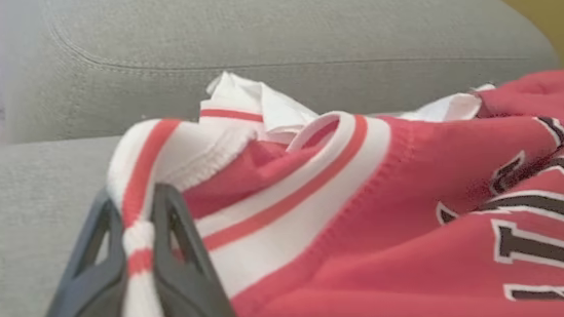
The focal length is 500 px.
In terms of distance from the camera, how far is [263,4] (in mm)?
465

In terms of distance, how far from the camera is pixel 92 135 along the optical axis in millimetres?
379

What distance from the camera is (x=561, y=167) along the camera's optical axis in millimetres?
229

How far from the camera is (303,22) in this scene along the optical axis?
1.536 feet

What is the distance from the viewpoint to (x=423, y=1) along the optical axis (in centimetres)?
56.0

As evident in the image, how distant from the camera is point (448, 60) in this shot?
20.77 inches

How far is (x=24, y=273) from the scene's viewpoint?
0.154 metres

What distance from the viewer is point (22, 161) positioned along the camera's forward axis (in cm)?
21.1

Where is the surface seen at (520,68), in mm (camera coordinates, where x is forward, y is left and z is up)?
(579, -229, 90)

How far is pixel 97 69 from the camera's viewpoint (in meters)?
0.374

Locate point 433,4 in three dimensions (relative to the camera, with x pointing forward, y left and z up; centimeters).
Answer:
(55.9, -14.5, 15.4)
